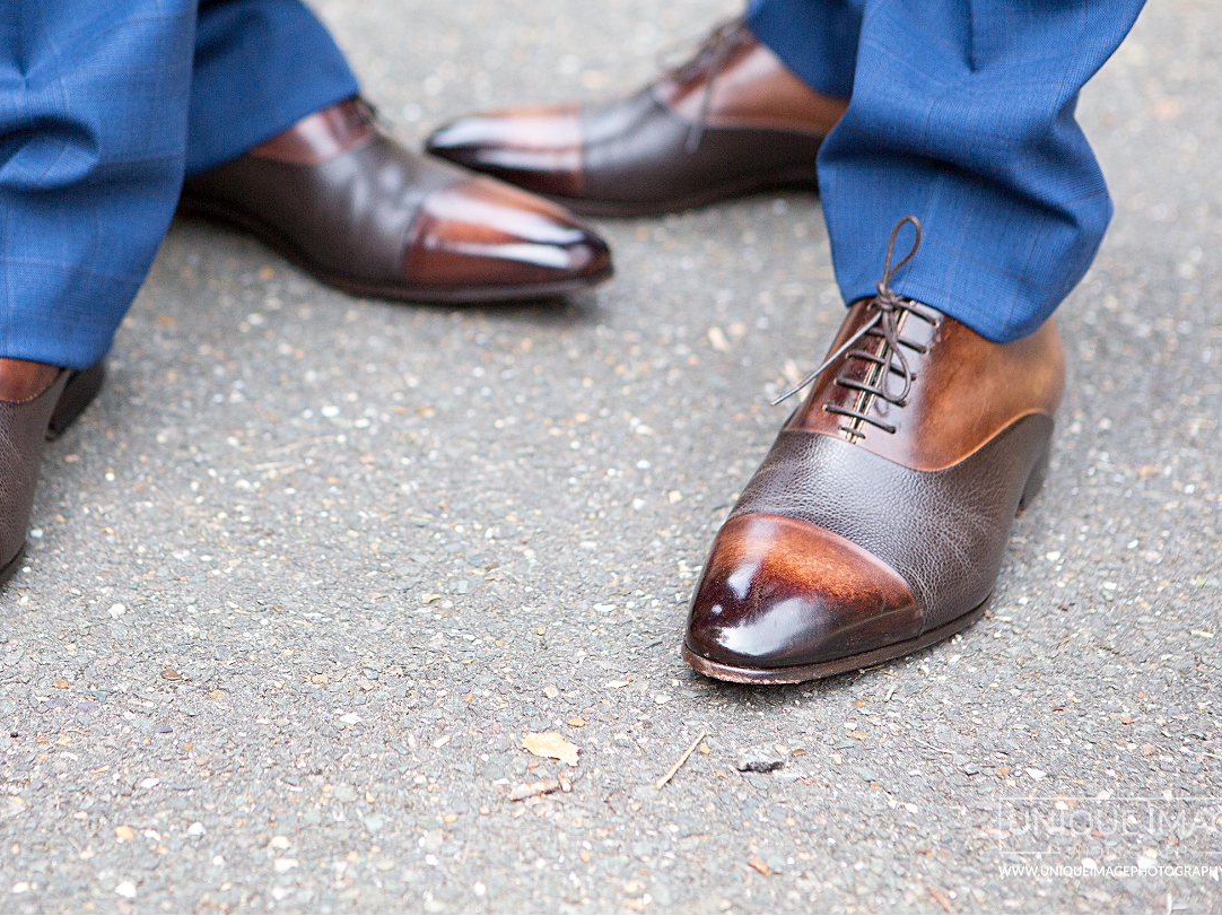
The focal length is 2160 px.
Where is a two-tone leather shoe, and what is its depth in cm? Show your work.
Pixel: (879, 497)
Opposite edges: (734, 678), (1045, 324)
Span in the image = √((1045 - 734)² + (678 - 324)²) = 471 px
Physical span ≈ 19.8 cm
Distance = focal length · physical span / span in the image = 2160 · 19.8 / 471 = 90.8 cm
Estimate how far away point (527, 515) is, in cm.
98.3
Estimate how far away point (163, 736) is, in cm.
85.4
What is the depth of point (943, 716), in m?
0.871
